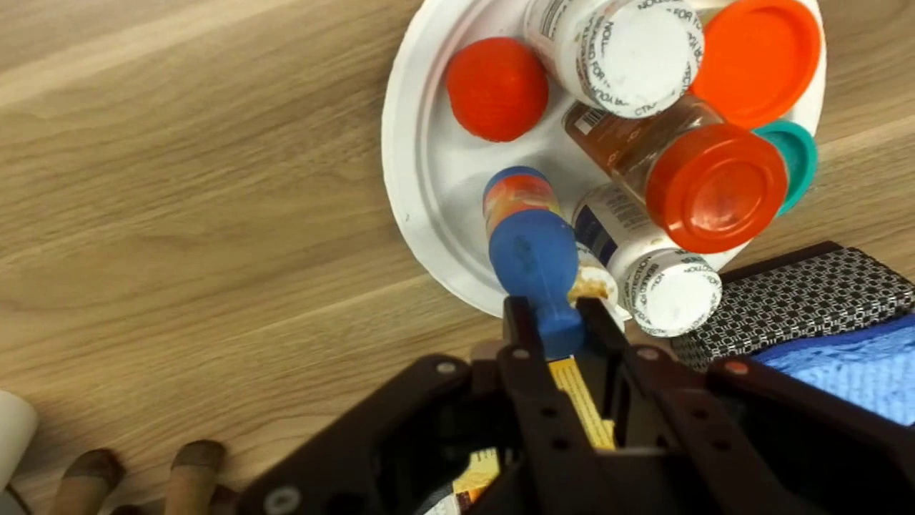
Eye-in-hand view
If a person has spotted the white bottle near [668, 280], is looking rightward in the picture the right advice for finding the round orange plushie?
no
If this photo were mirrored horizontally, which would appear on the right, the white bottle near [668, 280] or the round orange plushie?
the round orange plushie
